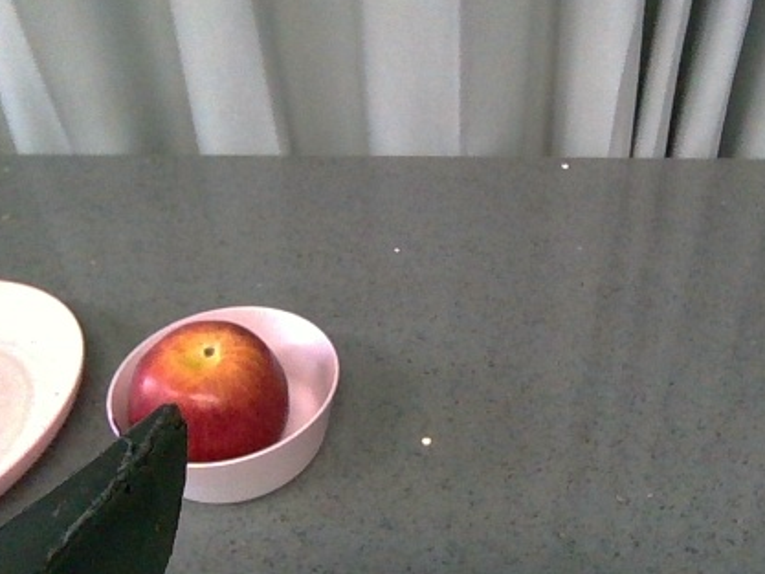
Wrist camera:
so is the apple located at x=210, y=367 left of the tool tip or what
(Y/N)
Y

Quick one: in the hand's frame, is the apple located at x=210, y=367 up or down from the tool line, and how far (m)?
Move 0.153 metres down.

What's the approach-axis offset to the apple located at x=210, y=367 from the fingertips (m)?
0.206 metres along the approach axis.

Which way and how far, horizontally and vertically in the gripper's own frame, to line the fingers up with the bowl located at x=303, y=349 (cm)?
The gripper should go 8.0 centimetres left and 18.4 centimetres down.

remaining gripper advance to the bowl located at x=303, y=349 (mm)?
262 millimetres.

